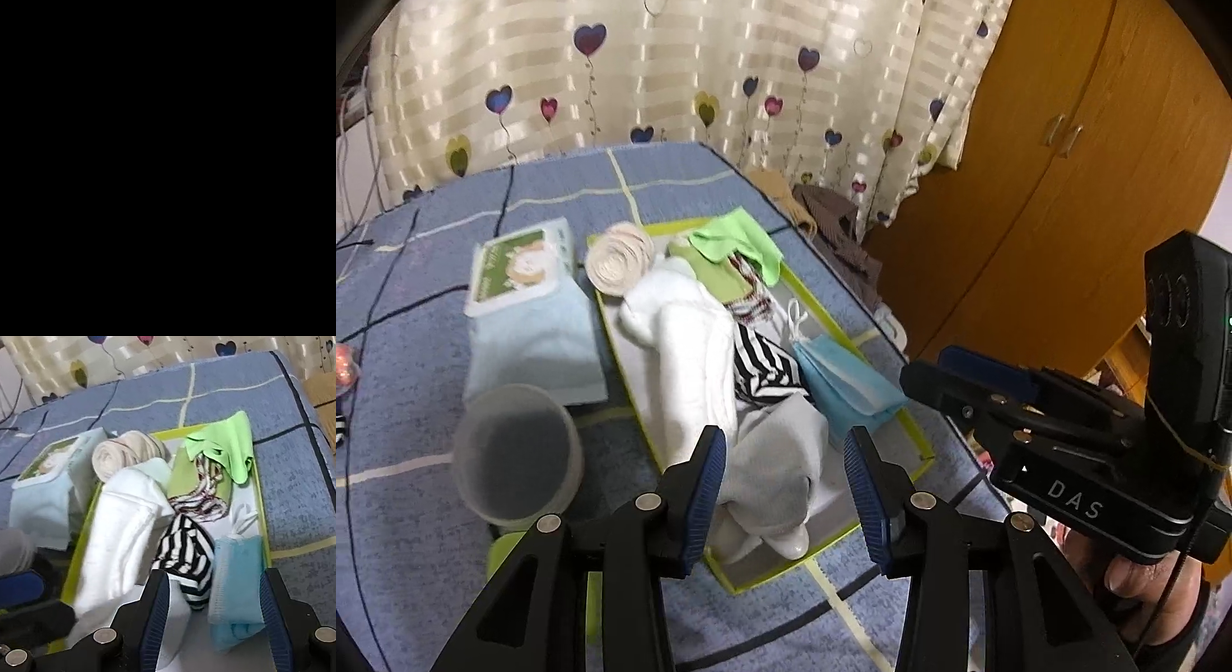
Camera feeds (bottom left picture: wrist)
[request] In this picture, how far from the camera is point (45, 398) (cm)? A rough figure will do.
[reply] 70
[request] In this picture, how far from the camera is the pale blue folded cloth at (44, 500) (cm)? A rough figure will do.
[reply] 27
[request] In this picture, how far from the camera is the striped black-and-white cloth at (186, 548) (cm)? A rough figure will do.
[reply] 22
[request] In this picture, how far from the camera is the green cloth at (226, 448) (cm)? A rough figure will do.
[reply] 27
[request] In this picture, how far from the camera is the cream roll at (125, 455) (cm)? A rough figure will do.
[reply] 29
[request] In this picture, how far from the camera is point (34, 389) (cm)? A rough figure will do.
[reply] 69
